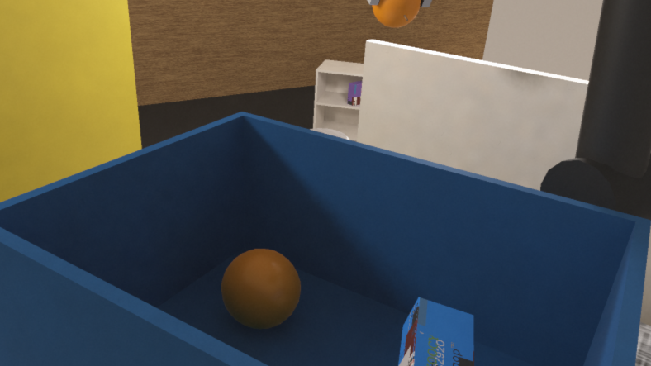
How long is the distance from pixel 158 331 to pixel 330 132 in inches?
17.52

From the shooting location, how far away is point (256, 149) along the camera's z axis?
58.8cm

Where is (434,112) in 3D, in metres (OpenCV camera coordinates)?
(0.187, -0.121, 0.936)

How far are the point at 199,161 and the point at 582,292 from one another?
37.0cm

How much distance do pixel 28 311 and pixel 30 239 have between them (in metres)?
0.068

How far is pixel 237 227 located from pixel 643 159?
415mm

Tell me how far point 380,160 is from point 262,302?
171mm

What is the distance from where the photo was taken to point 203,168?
54.8 cm

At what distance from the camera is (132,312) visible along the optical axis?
284mm

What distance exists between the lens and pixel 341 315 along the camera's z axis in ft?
1.806

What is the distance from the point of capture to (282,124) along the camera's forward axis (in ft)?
1.851

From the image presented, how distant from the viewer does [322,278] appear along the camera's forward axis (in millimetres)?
604

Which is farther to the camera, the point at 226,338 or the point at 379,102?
the point at 379,102

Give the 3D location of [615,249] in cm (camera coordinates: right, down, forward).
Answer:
(23.0, 5.2, 42.9)

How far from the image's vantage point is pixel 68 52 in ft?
2.882

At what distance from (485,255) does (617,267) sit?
0.345 ft

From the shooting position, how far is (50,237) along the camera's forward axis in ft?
1.355

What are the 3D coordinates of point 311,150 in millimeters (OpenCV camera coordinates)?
(-15, -33, 551)

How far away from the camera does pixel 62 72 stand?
0.880m
